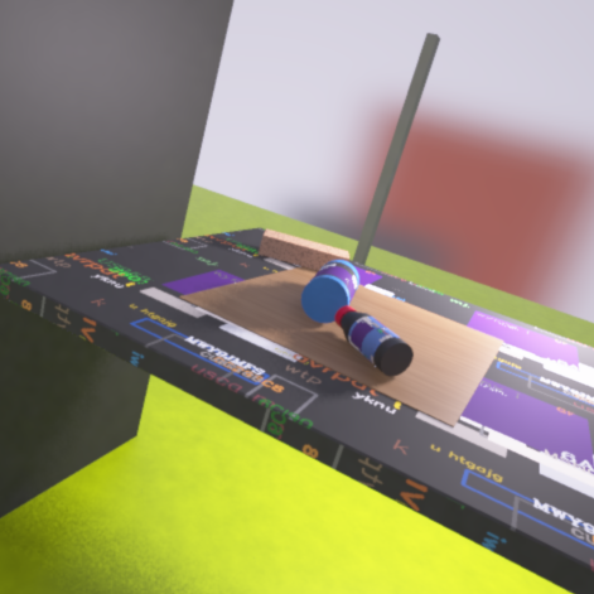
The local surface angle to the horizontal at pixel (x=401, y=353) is 90 degrees.
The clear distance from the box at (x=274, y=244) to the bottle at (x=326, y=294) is 93 mm.
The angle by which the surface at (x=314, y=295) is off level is 90 degrees.
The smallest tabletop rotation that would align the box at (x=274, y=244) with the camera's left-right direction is 2 degrees.
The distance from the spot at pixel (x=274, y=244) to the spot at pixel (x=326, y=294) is 298 mm.
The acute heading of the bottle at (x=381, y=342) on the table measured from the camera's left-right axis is 64 degrees.
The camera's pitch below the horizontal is 17 degrees.
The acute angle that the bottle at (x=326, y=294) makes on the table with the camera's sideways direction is 78 degrees.
